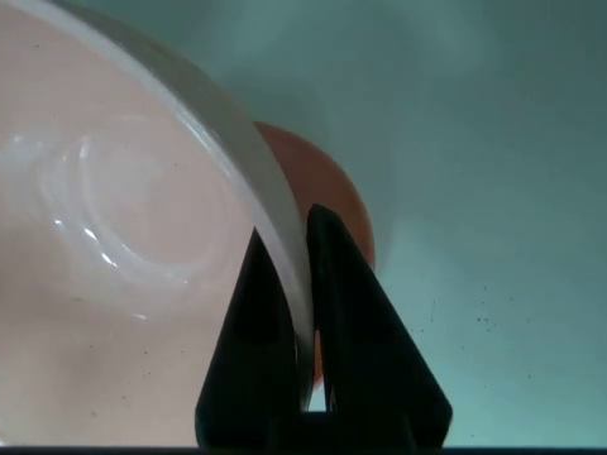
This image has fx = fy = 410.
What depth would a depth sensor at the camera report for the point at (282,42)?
27.7 cm
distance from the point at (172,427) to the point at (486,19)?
28.9 cm
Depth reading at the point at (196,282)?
15.4 cm
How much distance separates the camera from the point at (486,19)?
27.0 cm
